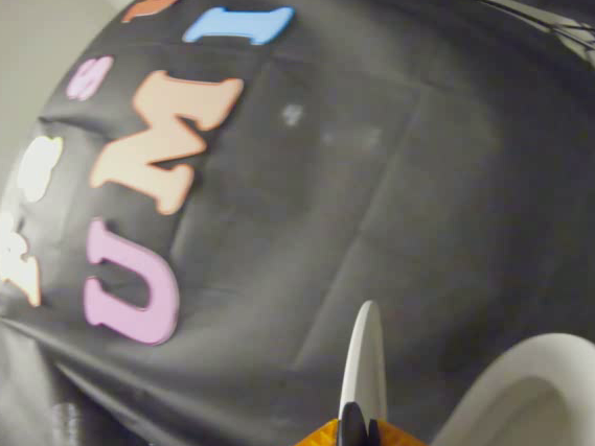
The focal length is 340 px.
1. In this picture, how far from the camera is pixel x=429, y=413? A rough figure will do.
50 centimeters
2. I want the one farther from the camera, pixel x=267, y=303 or pixel x=462, y=284.
Pixel x=267, y=303
3. What distance is pixel x=505, y=336 from the camera at? A rough figure will do.
47 centimeters
4. If I'm looking through this camera, how far away is pixel x=578, y=173? A rough figure will do.
44 centimeters
5. What's the camera depth reading for pixel x=408, y=81? A rough figure will do.
55 centimeters
6. depth from camera for pixel x=590, y=131
A rough figure will do.
43 centimeters
7. What distance is there between pixel x=590, y=131 and pixel x=505, y=336? A rough figure will do.
49 centimeters
